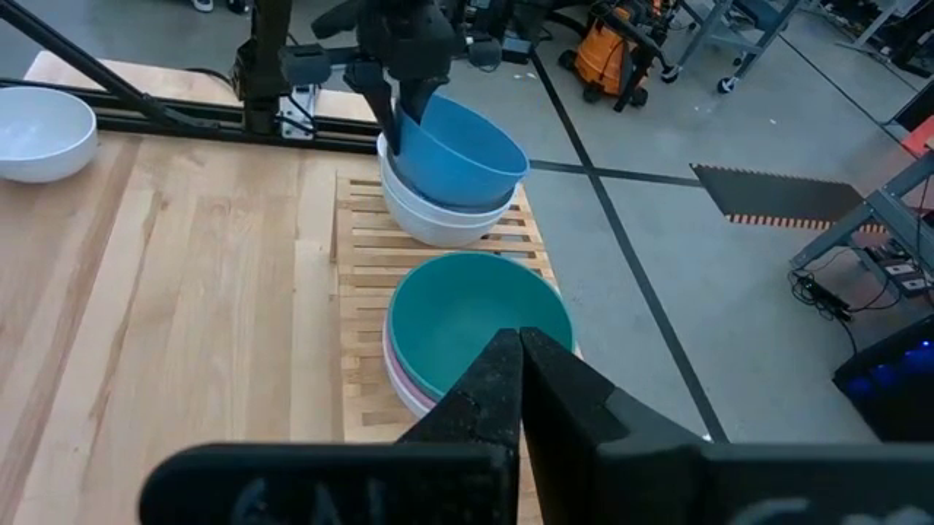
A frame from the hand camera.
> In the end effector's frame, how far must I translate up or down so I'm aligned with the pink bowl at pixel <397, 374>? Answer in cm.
14.7 cm down
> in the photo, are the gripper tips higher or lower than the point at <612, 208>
lower
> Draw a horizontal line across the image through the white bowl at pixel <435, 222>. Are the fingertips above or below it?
below
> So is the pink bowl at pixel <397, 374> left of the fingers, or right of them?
left
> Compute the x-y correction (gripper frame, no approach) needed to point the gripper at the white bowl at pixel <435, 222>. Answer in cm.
4.3 cm to the left and 6.9 cm down
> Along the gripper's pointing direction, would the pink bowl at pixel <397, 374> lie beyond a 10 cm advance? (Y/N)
Y
